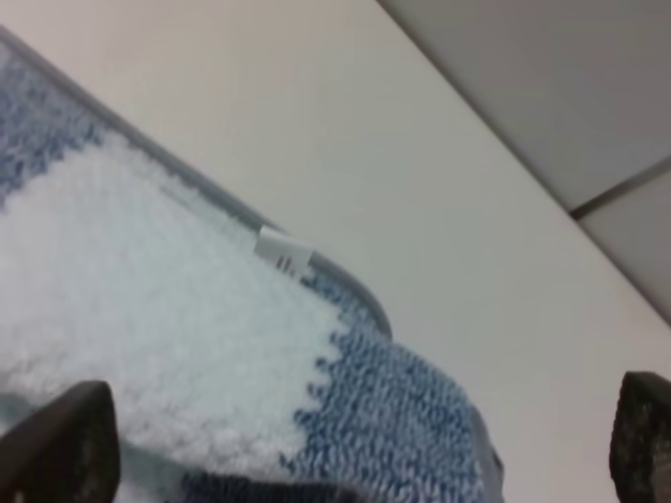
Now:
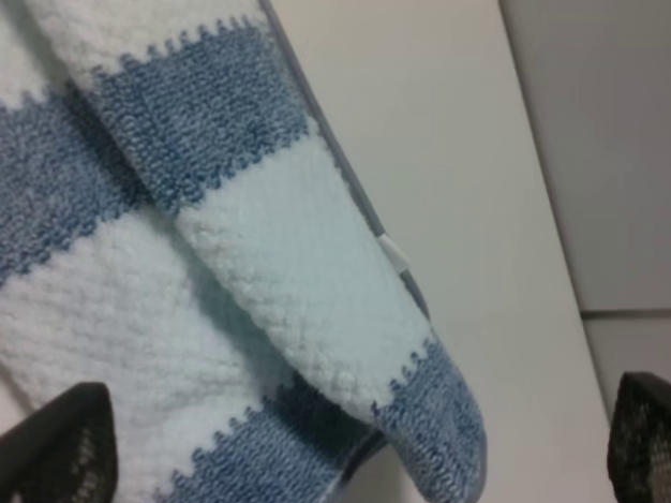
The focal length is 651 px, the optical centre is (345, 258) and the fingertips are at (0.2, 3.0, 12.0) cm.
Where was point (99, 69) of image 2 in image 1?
out of view
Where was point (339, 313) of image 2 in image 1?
[183, 354]
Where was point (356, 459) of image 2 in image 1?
out of view
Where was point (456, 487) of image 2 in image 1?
out of view
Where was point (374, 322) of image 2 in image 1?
[244, 343]
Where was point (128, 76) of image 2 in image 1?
out of view
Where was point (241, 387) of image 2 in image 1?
out of view
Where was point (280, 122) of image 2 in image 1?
[18, 147]
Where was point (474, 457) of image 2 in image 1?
[467, 460]
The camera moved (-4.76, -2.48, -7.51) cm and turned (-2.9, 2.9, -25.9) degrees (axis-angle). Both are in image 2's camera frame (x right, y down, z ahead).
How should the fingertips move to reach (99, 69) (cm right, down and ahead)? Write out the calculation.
Same point in image 1: out of view, so can't triangulate
Depth ≈ 20.5 cm
Right of the camera = (x − centre x) × depth ÷ focal length = (99 − 345) × 20.5 ÷ 651 = -7.7 cm
Down from the camera = (y − centre y) × depth ÷ focal length = (69 − 258) × 20.5 ÷ 651 = -6.0 cm
From the fingertips = (right, down, depth) − fingertips = (-7.7, -6.0, 20.5) − (0.2, 3.0, 12.0) = (-7.9, -9.0, 8.5) cm
Between the fingers? no
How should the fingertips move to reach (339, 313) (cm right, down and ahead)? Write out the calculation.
Same point in image 1: (183, 354)
Lens distortion: small
Without the rotation = (183, 354) rotated by (2.9, -2.9, 25.9) degrees = (130, 234)
Parallax in x = 130 − 339 = -209 px
Pixels from centre = 130 − 345 = -215 px
Depth = (focal length × move right − pixels from centre × move ahead) ÷ parallax = (651 × (-4.76) − (-215) × (-7.51)) ÷ (-209) = (-3098.76 − 1614.65) ÷ (-209) = -4713.41 ÷ (-209) = 22.6 cm
Right of the camera = (x − centre x) × depth ÷ focal length = (339 − 345) × 22.6 ÷ 651 = -0.2 cm
Down from the camera = (y − centre y) × depth ÷ focal length = (313 − 258) × 22.6 ÷ 651 = 1.9 cm
From the fingertips = (right, down, depth) − fingertips = (-0.2, 1.9, 22.6) − (0.2, 3.0, 12.0) = (-0.4, -1.1, 10.6) cm
Between the fingers? no
